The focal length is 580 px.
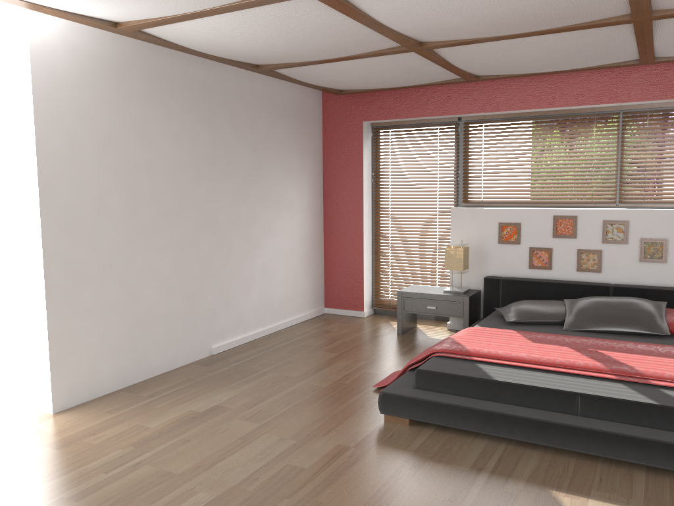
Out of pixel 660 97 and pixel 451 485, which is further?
pixel 660 97

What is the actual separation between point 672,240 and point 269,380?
346 centimetres

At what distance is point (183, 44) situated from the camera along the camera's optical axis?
154 inches

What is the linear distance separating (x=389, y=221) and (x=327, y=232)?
2.33 feet

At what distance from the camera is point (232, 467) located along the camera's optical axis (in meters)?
2.95

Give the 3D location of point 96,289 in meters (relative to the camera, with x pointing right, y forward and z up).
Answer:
(-1.62, 3.93, -0.25)

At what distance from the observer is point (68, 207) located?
3.71 meters

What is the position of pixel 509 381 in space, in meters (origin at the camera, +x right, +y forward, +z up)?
(0.97, 3.28, -0.72)

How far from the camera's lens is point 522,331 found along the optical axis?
4312 millimetres

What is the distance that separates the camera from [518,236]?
5.40 metres

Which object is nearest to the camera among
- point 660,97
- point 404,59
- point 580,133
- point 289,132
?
point 404,59

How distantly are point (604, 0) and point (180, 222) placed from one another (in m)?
3.23

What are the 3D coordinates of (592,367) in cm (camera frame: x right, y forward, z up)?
(148, 339, -66)

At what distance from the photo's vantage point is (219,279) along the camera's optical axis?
5019 millimetres

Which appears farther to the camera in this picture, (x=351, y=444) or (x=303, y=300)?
(x=303, y=300)

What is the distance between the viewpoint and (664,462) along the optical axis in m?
2.78

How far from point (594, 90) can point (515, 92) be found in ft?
2.21

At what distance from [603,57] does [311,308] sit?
3672 millimetres

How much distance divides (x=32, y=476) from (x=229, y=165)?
2.93 m

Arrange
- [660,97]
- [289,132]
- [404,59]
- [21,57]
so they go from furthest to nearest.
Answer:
[289,132] > [660,97] > [404,59] > [21,57]

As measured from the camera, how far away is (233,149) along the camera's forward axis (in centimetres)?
511

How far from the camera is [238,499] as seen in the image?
2.64 m

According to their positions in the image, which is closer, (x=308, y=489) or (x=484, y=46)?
(x=308, y=489)
